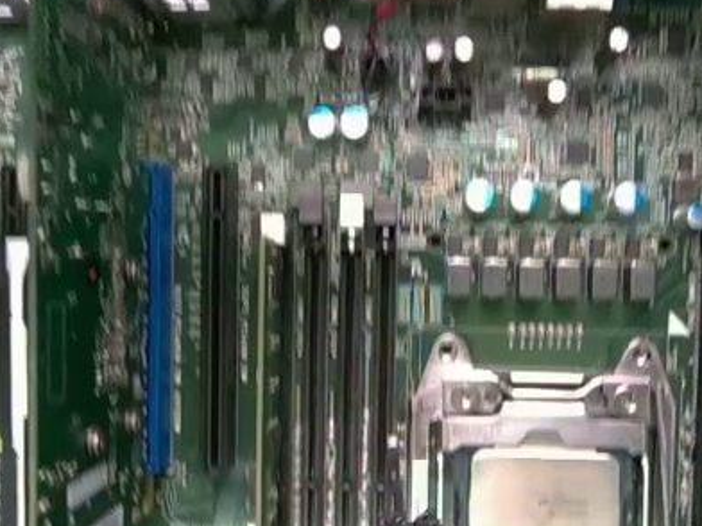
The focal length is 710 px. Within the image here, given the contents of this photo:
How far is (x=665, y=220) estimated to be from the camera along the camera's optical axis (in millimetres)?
203

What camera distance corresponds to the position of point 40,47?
146mm

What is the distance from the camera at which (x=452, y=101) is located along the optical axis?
202mm

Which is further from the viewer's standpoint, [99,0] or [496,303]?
[496,303]

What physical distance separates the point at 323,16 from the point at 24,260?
11.3cm

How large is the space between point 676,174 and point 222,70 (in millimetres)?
135

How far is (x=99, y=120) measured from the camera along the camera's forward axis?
171mm

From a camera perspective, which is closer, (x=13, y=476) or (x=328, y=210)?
(x=13, y=476)

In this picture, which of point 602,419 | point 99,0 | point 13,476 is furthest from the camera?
point 602,419

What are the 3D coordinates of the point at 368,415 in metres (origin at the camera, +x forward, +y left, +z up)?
(0.206, -0.005, -0.045)

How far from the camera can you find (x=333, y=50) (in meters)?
0.202

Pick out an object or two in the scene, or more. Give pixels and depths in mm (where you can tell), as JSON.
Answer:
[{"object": "thin wire lever", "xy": [667, 451]}, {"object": "green motherboard", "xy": [81, 305], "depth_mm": 163}, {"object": "cpu cover", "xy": [534, 392], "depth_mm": 201}]

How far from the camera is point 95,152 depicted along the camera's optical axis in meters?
0.170

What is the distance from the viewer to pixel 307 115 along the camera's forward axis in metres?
0.212

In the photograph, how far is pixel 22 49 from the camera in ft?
0.722

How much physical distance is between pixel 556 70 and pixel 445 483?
0.407ft

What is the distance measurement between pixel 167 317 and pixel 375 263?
0.063 m

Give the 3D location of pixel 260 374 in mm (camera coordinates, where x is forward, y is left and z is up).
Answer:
(181, 23, -29)
